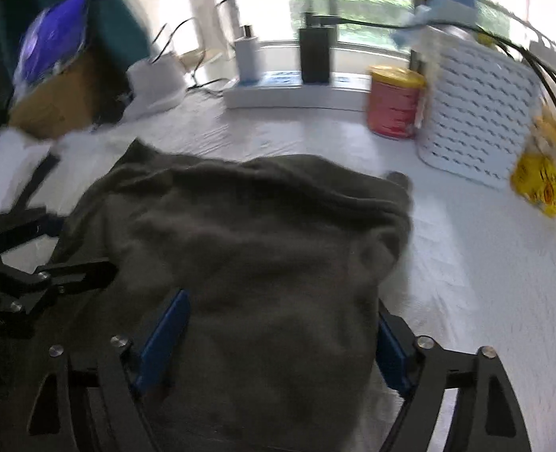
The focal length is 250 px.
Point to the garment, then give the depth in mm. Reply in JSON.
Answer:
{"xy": [250, 242], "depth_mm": 130}

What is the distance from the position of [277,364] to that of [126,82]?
51.6 centimetres

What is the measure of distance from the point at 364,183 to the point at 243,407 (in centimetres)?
13.1

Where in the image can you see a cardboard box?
(55, 95)

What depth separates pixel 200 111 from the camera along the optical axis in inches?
11.09

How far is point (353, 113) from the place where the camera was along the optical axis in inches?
9.48

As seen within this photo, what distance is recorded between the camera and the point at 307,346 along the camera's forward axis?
0.091 m

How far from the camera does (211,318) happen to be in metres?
0.107

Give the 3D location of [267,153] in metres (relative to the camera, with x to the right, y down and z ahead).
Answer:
(-0.009, -0.062, 0.205)

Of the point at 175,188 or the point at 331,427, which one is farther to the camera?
the point at 175,188

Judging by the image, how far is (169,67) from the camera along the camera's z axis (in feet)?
0.942

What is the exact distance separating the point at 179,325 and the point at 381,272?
0.313ft

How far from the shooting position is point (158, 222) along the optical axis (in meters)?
0.143

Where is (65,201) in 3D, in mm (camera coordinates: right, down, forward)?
(-248, -29, 205)

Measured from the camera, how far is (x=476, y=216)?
14.0 cm

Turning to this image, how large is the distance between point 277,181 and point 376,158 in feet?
0.328

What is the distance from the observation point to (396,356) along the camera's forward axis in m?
0.071

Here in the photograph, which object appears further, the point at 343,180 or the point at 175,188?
the point at 175,188

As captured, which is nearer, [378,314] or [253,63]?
[378,314]
